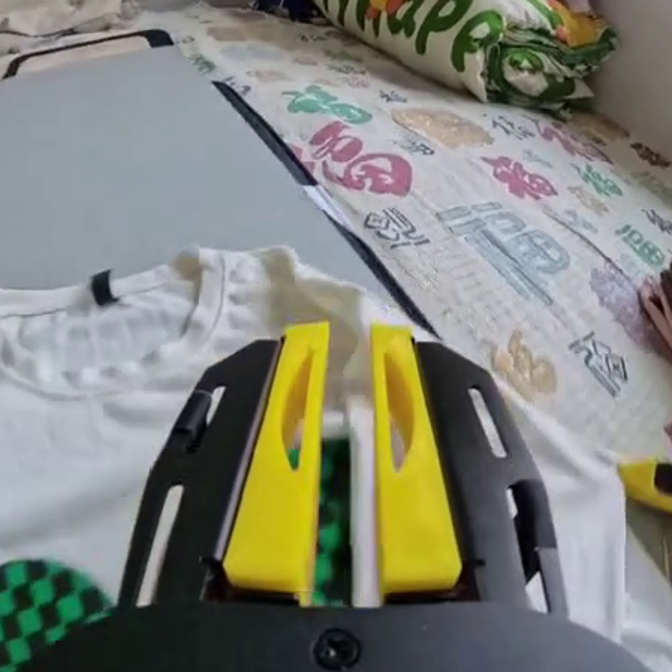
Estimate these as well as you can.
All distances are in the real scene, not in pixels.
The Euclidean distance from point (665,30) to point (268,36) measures 1527 millimeters.
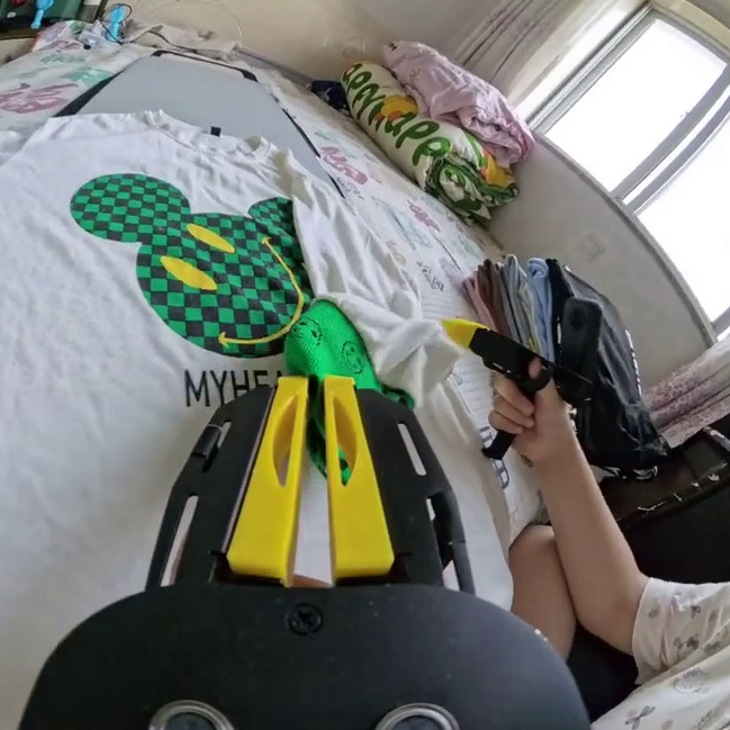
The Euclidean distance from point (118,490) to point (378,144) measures 2010 millimeters.
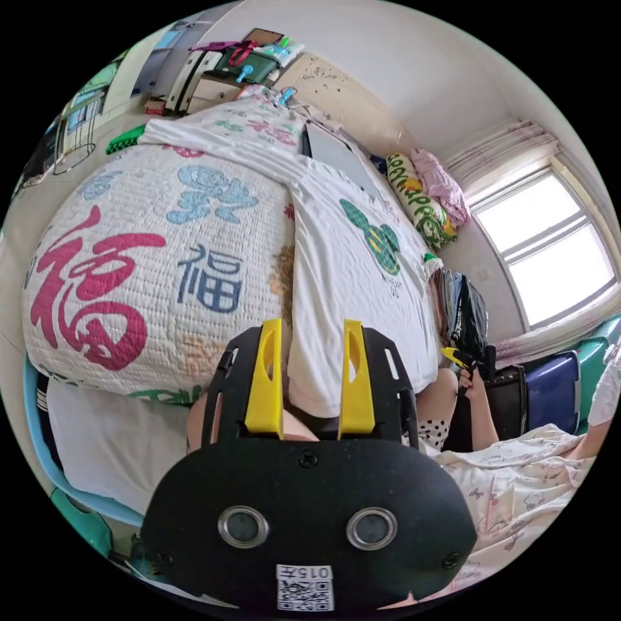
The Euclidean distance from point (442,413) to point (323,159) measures 1404 millimeters.
